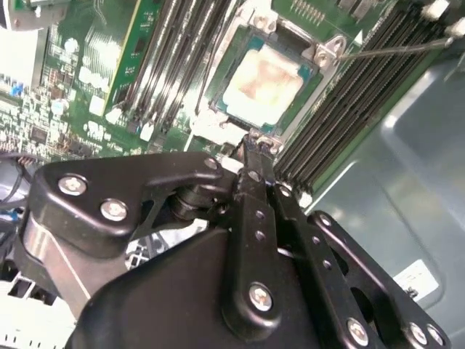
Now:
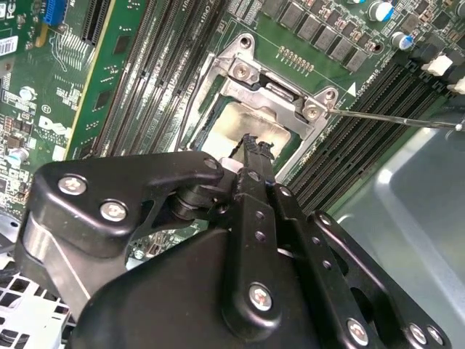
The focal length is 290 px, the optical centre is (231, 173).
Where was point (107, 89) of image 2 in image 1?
[144, 36]
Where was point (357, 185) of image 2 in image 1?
[364, 131]
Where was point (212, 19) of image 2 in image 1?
out of view
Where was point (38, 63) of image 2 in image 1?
[81, 17]
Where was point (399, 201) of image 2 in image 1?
[402, 140]
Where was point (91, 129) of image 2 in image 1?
[129, 73]
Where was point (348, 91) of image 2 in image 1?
[355, 39]
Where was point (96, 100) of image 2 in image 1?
[136, 45]
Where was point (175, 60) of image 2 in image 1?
[202, 12]
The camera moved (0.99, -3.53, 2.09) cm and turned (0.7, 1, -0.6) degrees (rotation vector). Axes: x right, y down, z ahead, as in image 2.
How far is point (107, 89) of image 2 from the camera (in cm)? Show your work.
Same point in image 1: (144, 36)
Lens distortion: small
Corrected for the turn = (144, 36) rotated by (-0.7, -1, 0.6) degrees = (140, 39)
Shift in y = 39 - 89 = -50 px
Pixels from centre = 39 - 173 = -134 px
Depth = (focal length * move down - pixels from centre * move ahead) / shift = (290 * (-3.53) - (-134) * 2.09) / (-50) = (-1023.7 - (-280.06)) / (-50) = -743.64 / (-50) = 14.9 cm
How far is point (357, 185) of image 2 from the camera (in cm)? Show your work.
Same point in image 1: (364, 131)
Lens distortion: small
Corrected for the turn = (364, 131) rotated by (-0.7, -1, 0.6) degrees = (358, 136)
Shift in y = 136 - 185 = -49 px
Pixels from centre = 136 - 173 = -37 px
Depth = (focal length * move down - pixels from centre * move ahead) / shift = (290 * (-3.53) - (-37) * 2.09) / (-49) = (-1023.7 - (-77.33)) / (-49) = -946.37 / (-49) = 19.3 cm
